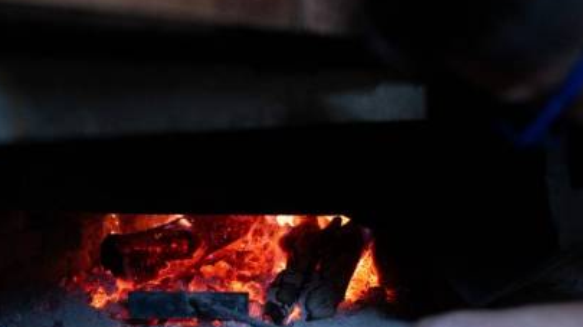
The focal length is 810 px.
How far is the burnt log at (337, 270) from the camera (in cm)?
177.6
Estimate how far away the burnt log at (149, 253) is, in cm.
189.7
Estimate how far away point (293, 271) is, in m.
1.781
